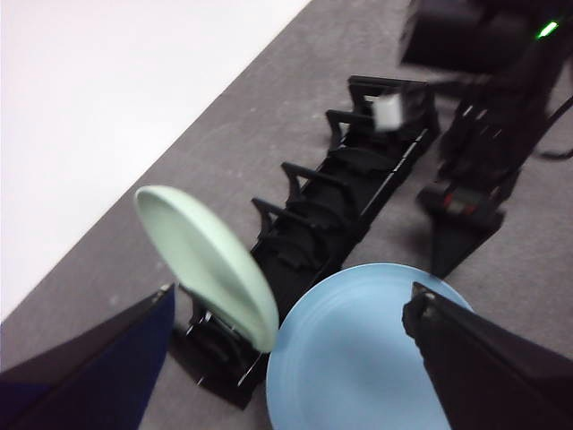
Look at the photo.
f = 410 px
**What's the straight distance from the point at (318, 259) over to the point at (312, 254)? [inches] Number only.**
0.4

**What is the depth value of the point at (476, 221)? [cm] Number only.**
33.8

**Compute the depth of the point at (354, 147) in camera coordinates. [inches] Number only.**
21.5

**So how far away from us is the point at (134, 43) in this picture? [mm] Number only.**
694

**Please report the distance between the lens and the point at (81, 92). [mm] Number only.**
659

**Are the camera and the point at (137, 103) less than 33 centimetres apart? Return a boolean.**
False

